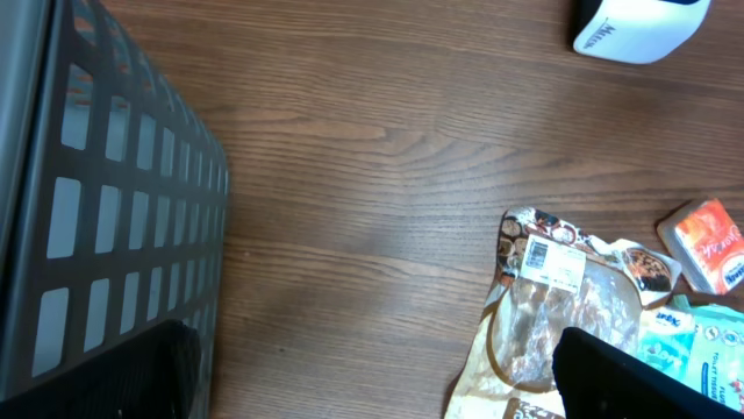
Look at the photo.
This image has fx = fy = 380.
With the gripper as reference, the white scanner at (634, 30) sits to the right.
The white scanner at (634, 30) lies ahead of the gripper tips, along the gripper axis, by 29.6 centimeters.
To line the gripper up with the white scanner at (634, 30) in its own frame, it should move 22.9 centimeters right and 7.0 centimeters up.
